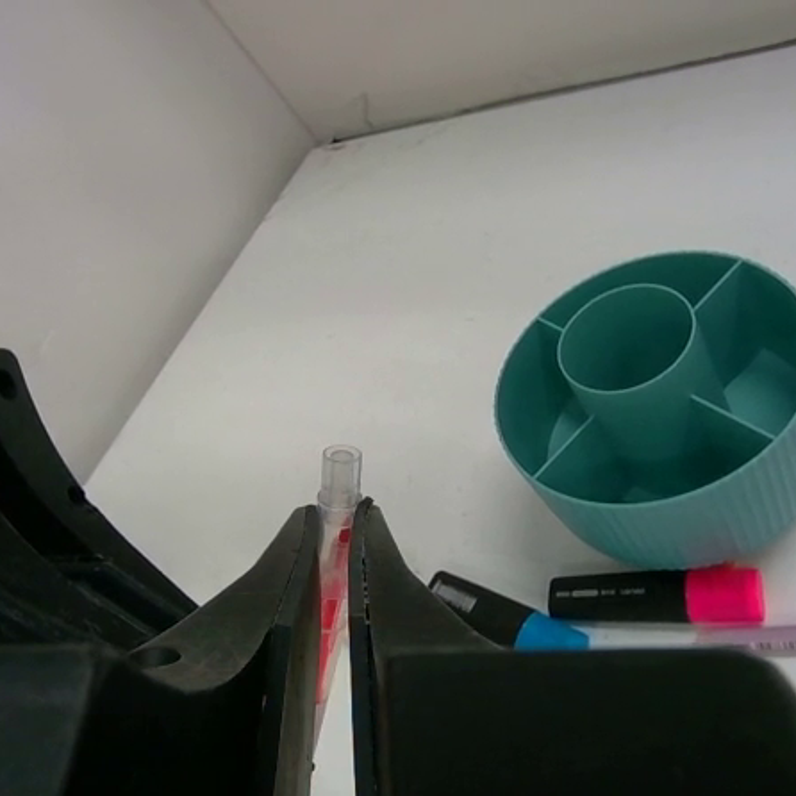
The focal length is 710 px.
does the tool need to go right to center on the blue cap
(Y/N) Y
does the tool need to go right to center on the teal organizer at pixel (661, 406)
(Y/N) Y
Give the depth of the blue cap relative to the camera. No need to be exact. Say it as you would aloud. thirty-seven centimetres
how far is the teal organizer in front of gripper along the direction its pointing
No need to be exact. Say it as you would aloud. twelve centimetres
